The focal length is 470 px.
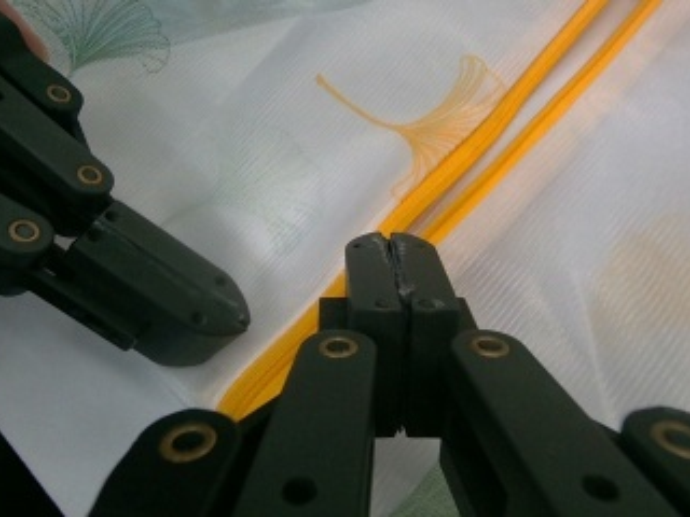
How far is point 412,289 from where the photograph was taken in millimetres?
79

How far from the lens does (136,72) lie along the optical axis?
0.165 m

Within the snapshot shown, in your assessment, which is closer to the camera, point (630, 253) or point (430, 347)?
point (430, 347)

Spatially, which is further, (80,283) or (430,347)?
(80,283)

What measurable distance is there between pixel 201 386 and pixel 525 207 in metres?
0.098

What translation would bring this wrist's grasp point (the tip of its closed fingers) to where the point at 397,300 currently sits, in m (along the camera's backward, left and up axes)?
(0.034, 0.004, -0.001)

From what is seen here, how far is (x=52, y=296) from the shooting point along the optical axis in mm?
98

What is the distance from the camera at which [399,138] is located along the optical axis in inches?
5.54

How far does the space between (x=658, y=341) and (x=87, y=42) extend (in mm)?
206

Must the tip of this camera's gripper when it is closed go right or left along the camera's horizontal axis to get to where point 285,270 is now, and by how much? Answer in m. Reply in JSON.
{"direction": "left", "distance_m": 0.028}

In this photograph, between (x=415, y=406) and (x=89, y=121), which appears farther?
(x=89, y=121)

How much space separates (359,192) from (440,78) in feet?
0.157

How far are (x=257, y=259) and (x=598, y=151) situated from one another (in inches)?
4.01

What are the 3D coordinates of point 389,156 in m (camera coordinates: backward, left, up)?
(-0.139, -0.013, 0.030)

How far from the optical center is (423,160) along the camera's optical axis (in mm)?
137

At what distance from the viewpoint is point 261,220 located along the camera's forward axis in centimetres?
13.6

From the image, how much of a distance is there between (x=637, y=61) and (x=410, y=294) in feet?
0.401

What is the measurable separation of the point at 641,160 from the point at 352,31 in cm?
10.0

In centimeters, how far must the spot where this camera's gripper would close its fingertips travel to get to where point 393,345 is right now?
3.7

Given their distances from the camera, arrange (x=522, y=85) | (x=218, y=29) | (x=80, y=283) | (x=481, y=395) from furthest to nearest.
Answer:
1. (x=218, y=29)
2. (x=522, y=85)
3. (x=80, y=283)
4. (x=481, y=395)

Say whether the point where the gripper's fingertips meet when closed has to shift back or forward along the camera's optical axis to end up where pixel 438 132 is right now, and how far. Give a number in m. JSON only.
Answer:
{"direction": "forward", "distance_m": 0.028}

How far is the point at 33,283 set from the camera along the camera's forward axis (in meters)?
0.096

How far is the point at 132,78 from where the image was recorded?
164 mm

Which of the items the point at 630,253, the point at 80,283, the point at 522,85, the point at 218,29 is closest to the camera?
the point at 80,283

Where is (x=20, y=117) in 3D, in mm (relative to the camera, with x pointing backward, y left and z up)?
(-98, 67, 29)

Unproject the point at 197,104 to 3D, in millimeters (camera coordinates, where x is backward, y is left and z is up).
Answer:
(-156, 49, 51)

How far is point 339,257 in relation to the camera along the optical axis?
0.128 meters
